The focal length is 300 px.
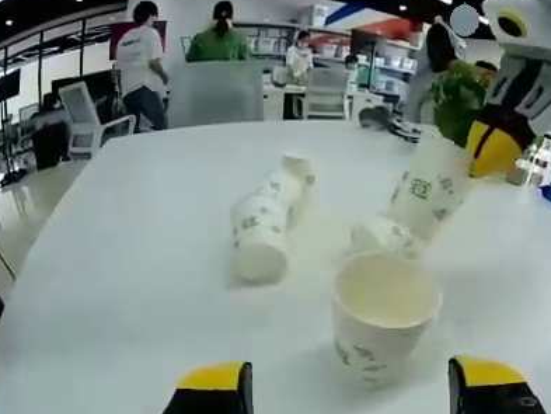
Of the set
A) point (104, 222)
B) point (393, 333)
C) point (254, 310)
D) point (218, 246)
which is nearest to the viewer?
point (393, 333)

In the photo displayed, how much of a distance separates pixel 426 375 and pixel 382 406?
5.1cm

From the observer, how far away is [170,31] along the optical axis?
3750mm

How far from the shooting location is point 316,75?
8.797 feet

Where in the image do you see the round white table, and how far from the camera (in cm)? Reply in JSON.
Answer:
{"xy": [105, 298], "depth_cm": 28.7}

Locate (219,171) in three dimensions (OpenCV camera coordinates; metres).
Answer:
(-0.122, -0.075, 0.629)

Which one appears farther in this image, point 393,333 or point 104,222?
point 104,222

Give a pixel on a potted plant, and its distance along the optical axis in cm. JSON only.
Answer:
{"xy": [459, 101], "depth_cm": 64.5}

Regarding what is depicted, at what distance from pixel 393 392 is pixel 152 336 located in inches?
8.60

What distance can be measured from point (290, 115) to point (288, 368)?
296.4cm

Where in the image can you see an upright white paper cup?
[383, 315]

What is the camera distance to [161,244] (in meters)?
0.383

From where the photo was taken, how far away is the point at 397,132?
39.99 inches

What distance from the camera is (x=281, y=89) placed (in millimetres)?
2807

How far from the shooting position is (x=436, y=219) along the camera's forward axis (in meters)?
0.231

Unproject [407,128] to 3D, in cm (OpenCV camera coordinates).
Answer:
(52.6, -33.4, 110.2)

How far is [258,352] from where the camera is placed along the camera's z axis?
0.231 metres

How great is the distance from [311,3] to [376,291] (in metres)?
5.452

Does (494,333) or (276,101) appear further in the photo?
(276,101)

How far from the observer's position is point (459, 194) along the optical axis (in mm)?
218
